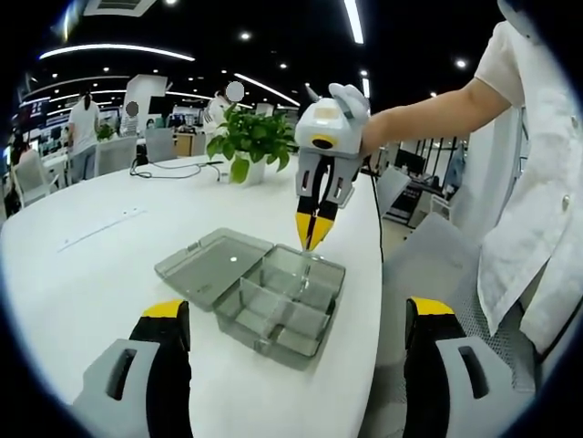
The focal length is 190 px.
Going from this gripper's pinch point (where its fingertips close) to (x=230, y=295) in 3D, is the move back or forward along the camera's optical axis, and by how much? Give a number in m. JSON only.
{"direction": "forward", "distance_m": 0.087}

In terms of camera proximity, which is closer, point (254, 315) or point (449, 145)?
point (254, 315)

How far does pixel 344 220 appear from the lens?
0.567m

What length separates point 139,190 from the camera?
19.39 inches

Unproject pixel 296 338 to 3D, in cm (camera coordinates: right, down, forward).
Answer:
(0.1, 14.4, 19.6)

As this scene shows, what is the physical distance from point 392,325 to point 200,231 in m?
0.395

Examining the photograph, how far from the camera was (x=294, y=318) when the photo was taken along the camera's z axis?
22.3 centimetres

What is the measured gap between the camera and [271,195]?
64.6cm

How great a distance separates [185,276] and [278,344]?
0.153 metres

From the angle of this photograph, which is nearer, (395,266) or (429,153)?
(395,266)

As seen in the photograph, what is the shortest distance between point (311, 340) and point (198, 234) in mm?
292

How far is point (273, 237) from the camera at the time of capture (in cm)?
40.3

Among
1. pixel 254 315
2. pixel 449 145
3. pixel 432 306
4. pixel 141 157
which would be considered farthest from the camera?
pixel 449 145

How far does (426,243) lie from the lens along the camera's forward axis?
0.288 meters

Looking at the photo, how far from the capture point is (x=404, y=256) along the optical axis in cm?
33.0

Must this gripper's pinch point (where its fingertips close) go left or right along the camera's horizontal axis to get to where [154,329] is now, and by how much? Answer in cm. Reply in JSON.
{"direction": "left", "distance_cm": 6.5}

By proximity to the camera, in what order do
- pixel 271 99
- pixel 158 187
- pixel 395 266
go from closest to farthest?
pixel 395 266 < pixel 158 187 < pixel 271 99

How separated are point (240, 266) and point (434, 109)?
38.4 centimetres

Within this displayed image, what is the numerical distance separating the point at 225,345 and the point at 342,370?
0.134 meters

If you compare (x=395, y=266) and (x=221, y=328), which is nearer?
(x=221, y=328)

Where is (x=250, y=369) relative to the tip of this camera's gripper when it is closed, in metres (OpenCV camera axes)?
(-0.050, 0.098, 0.034)

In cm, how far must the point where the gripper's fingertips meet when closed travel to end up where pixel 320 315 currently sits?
8.8

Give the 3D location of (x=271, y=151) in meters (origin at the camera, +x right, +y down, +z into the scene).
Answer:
(-0.089, -0.238, 0.662)

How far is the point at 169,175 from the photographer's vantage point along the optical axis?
2.234ft

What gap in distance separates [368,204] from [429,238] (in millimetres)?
491

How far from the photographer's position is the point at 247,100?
483.0cm

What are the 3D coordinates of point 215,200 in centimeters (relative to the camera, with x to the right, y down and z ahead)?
(-23.6, -5.2, 53.0)
